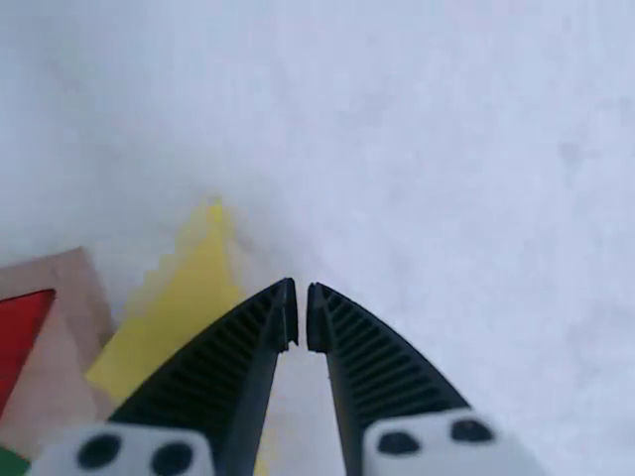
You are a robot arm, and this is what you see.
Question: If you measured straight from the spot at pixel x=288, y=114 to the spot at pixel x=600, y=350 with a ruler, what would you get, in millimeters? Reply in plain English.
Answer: The straight-line distance between the spot at pixel x=288, y=114 and the spot at pixel x=600, y=350 is 115 mm.

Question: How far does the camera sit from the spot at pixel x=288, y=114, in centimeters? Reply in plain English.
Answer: Looking through the camera, the spot at pixel x=288, y=114 is about 13.3 cm away.

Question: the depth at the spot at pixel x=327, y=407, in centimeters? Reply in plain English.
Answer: The distance from the camera to the spot at pixel x=327, y=407 is 14.9 cm.

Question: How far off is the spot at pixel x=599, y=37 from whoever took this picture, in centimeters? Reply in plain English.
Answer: From the viewpoint of this photo, the spot at pixel x=599, y=37 is 11.7 cm away.

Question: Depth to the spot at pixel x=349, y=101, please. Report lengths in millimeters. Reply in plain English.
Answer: The z-distance from the camera to the spot at pixel x=349, y=101 is 130 mm.

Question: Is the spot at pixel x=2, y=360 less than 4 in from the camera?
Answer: No.

